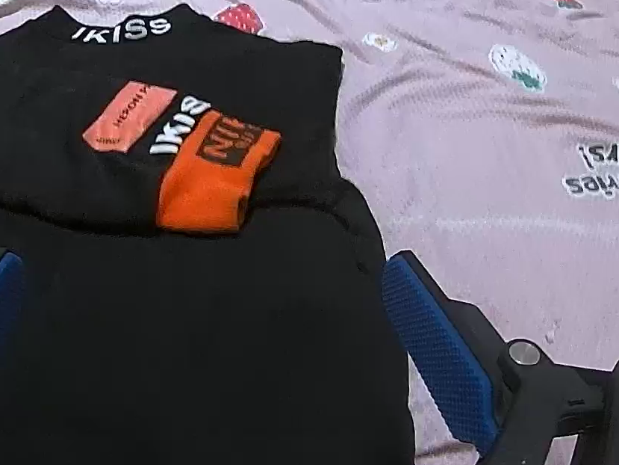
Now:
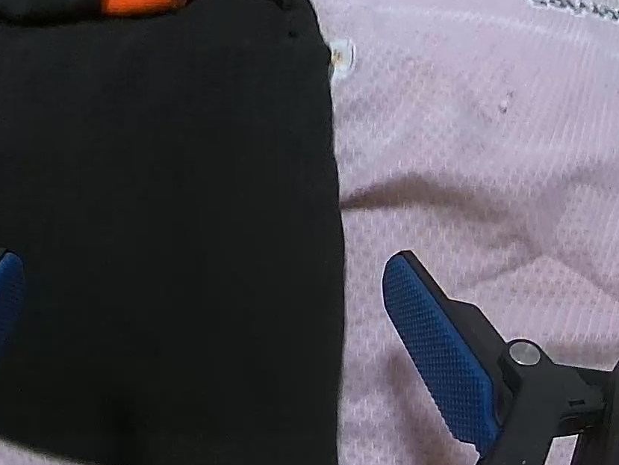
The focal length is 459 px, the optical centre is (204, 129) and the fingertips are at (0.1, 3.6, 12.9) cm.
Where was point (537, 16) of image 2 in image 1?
[576, 209]
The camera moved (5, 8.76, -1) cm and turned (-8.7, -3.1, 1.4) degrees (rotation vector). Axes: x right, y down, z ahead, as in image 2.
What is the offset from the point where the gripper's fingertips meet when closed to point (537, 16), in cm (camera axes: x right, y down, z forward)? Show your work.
Match in image 1: (576, 209)
Lens distortion: too large to triangulate
Estimated depth ≈ 23.5 cm
Right of the camera ≈ 21.9 cm
Down from the camera ≈ -7.4 cm
Offset = (right, down, depth) - fingertips = (21.9, -7.4, 23.5) - (0.1, 3.6, 12.9) = (21.8, -11.0, 10.6) cm
Between the fingers? no
